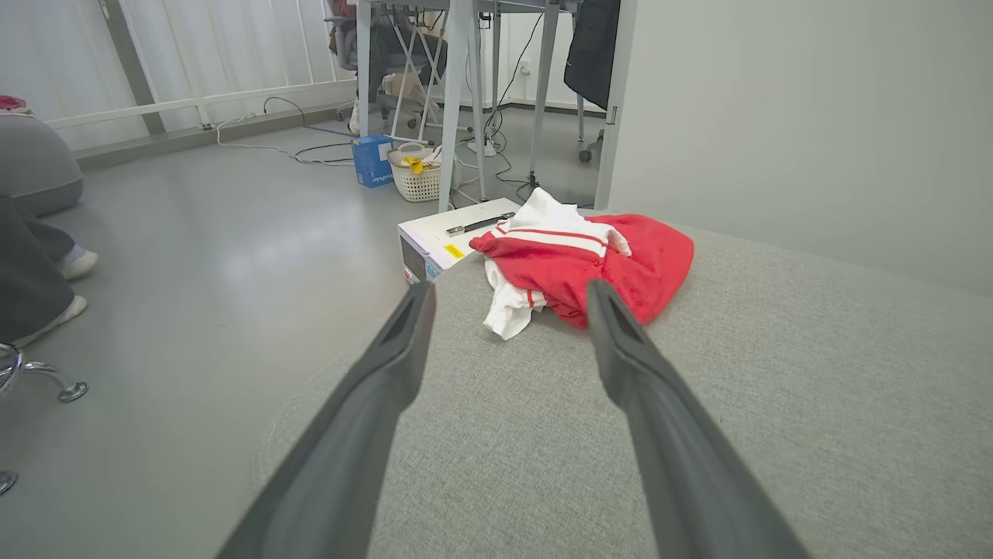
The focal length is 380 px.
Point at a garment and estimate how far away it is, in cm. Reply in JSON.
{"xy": [556, 249], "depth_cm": 30.6}
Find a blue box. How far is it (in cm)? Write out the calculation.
Location: (370, 146)
Edge pixels: (370, 135), (378, 185)
Span in pixels = √((378 - 370)² + (185 - 135)²) = 51 px
Real span ≈ 18.5 cm
Distance from the camera = focal length × real span / span in pixels = 380 × 18.5 / 51 = 137.8 cm
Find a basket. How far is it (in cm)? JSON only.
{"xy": [419, 185], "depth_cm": 131.0}
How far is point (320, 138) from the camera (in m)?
2.11
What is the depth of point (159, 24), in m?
1.70
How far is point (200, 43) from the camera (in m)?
1.85
